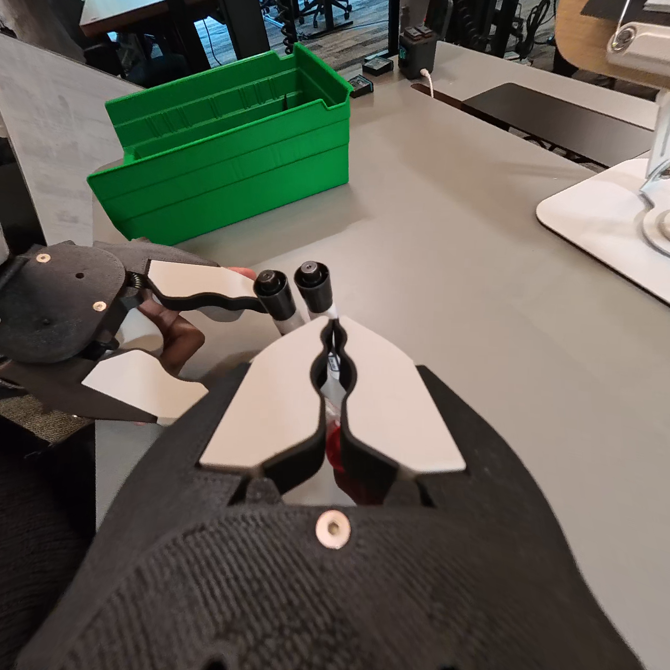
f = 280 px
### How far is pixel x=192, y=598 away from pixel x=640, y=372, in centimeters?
About 29.3 cm

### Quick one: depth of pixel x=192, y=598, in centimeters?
About 4.2 cm

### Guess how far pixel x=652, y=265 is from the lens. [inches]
About 9.6 in

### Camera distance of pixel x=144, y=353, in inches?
About 6.0 in

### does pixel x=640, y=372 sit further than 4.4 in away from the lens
Yes

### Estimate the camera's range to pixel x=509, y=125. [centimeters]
About 40.3 cm

